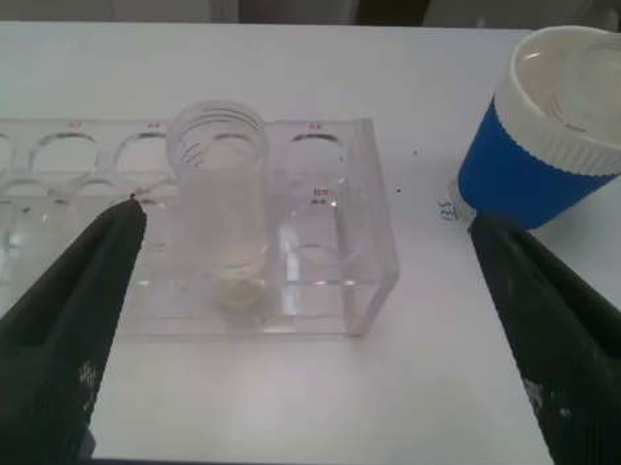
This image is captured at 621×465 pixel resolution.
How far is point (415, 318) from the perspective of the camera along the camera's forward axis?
22.9cm

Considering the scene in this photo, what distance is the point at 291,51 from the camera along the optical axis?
1.044 ft

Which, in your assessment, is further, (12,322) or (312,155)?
(312,155)

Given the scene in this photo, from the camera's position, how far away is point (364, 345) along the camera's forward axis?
0.719 feet

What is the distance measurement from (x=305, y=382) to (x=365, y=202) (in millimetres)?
91

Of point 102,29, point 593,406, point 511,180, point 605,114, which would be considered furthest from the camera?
point 102,29

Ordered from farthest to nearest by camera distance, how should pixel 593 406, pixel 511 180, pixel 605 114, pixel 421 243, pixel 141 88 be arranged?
1. pixel 141 88
2. pixel 421 243
3. pixel 511 180
4. pixel 605 114
5. pixel 593 406

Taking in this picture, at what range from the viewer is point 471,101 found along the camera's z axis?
314mm

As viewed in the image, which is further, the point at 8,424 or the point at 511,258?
the point at 511,258

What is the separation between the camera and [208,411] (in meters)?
0.195

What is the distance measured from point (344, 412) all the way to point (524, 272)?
0.432 ft

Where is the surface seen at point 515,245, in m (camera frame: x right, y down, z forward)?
(0.048, 0.003, 0.106)

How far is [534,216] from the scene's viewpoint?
0.238 m

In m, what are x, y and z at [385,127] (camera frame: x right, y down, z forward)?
(0.049, -0.069, 0.292)

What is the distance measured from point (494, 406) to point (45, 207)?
0.803ft

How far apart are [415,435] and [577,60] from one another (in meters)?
0.181

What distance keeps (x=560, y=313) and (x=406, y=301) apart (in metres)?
0.147

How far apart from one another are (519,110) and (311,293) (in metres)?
0.127

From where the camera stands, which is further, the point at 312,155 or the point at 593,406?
the point at 312,155

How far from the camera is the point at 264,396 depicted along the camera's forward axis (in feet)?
0.659

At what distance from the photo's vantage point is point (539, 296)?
0.094 m

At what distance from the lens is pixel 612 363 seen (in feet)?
0.258

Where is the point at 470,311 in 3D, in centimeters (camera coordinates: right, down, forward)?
(8.4, 4.2, 23.5)
